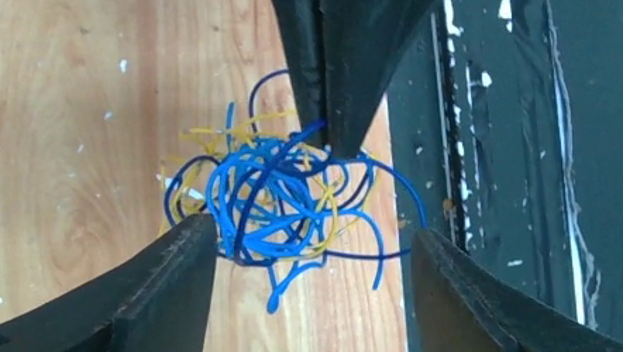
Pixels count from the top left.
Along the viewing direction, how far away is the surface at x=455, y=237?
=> 34.0 cm from the camera.
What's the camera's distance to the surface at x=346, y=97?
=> It's roughly 13.1 cm from the lens.
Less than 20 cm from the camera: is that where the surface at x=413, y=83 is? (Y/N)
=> N
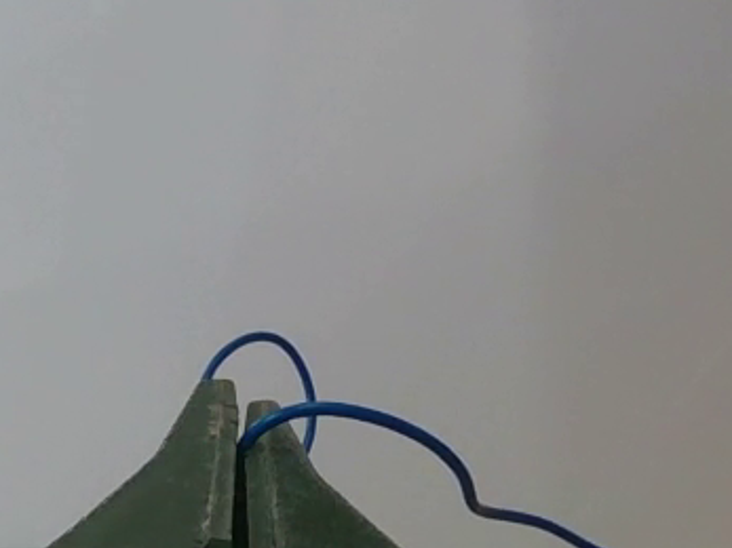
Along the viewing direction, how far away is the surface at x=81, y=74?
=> 52.4 cm from the camera.
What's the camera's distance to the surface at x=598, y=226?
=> It's roughly 61.2 cm from the lens.
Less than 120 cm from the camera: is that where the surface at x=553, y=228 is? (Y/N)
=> Y
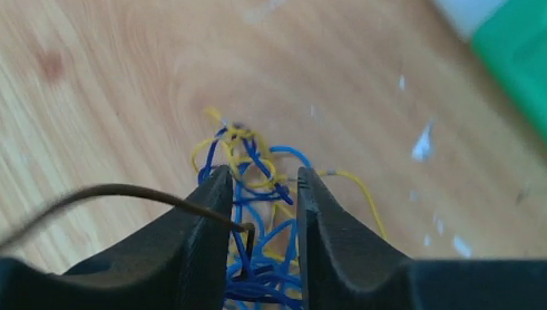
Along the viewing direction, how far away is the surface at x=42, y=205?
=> 21.3 cm from the camera.
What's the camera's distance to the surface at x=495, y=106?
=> It's roughly 19.4 cm from the lens.
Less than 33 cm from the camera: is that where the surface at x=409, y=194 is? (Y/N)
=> Y
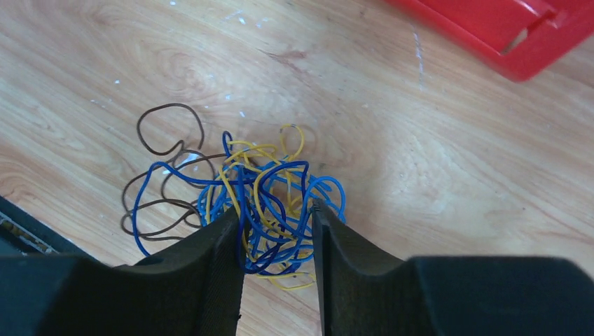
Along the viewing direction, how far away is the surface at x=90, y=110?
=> 21.6 cm from the camera.
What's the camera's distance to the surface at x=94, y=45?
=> It's roughly 20.6 cm from the lens.
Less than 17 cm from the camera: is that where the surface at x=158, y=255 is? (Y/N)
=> Y
